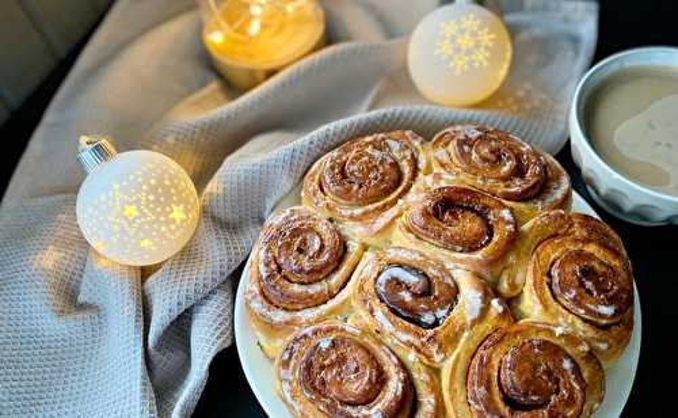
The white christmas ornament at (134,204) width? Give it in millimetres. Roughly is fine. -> 87
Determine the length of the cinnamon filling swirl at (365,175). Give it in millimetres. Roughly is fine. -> 77
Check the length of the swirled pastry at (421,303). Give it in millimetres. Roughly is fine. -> 88
